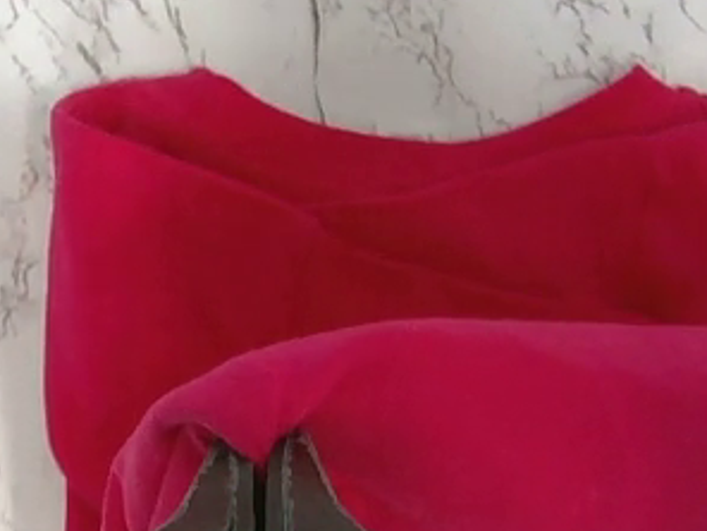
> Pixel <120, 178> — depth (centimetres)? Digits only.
25.7
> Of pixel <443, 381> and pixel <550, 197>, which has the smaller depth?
pixel <443, 381>
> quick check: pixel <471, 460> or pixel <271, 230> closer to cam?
pixel <471, 460>
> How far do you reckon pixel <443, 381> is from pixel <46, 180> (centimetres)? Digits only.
16.7
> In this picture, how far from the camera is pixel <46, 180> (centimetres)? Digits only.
27.3
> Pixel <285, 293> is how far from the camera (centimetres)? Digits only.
27.6
